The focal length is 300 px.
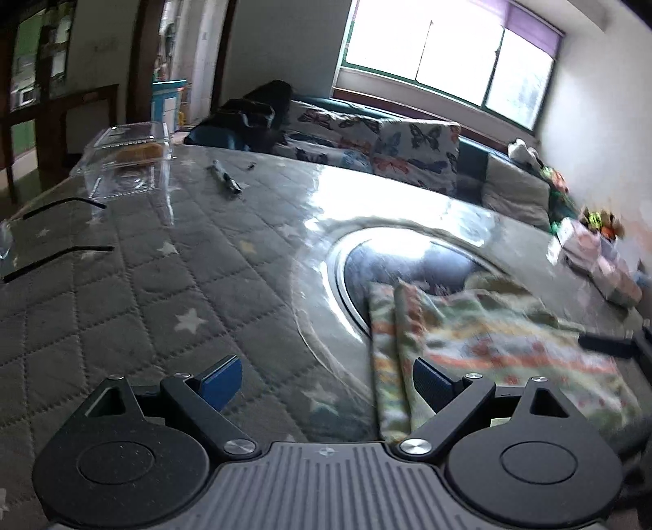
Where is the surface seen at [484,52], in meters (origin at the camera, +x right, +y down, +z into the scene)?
(1.451, -2.182, 1.919)

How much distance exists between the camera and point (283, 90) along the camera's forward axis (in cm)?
154.3

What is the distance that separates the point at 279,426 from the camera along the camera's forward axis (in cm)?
16.0

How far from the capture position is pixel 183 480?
0.04 meters

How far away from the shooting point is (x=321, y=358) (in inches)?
8.09

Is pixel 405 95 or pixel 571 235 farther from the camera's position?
pixel 405 95

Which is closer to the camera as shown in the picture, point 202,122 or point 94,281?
point 94,281

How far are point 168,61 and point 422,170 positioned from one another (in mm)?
3447

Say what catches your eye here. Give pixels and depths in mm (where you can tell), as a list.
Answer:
- round glass inset (407,260)
- pen (226,180): 397 mm
- clear plastic box (126,159)

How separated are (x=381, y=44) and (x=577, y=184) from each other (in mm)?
2063

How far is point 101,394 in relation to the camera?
7.1 cm

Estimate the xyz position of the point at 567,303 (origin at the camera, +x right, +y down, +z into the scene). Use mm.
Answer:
(359, 24, 353)

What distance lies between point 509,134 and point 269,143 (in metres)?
2.30

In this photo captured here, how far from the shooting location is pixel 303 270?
0.917 ft

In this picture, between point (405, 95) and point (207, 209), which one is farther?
point (405, 95)

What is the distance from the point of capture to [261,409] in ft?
0.54

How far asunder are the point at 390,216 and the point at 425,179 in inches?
60.50

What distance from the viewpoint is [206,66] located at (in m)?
3.07
